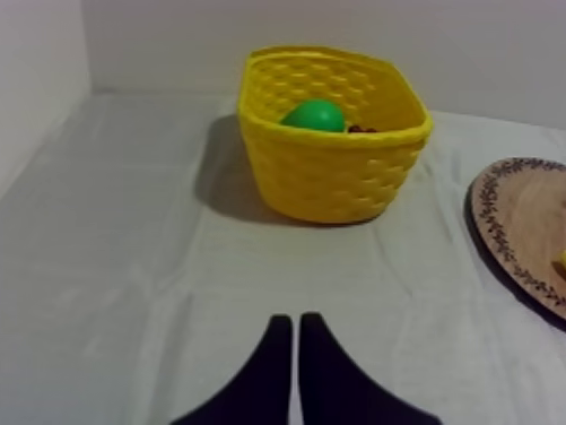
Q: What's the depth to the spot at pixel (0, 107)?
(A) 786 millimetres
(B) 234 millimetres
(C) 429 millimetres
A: (C)
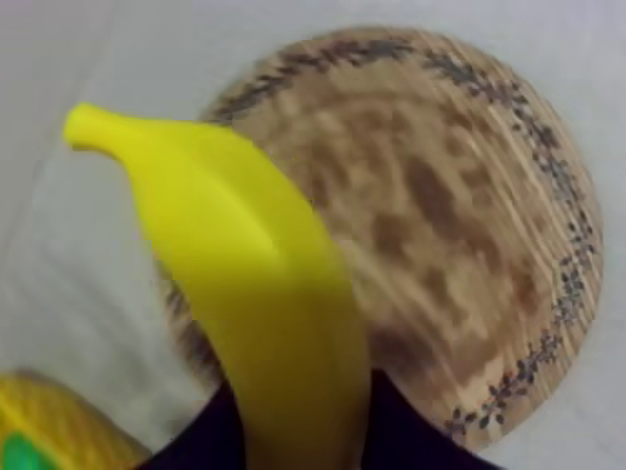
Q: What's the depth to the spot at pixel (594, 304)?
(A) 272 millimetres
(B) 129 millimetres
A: (A)
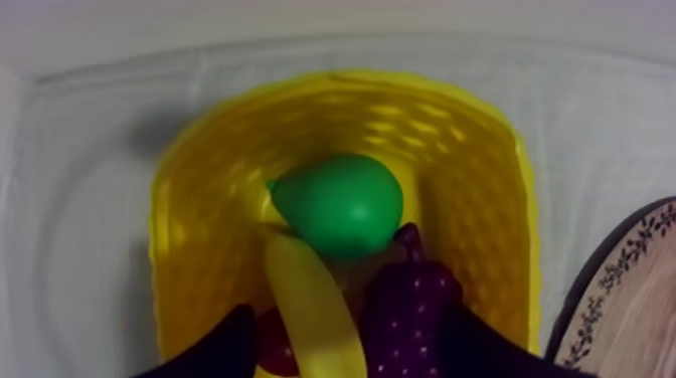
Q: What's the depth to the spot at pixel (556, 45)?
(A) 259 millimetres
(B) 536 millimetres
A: (A)
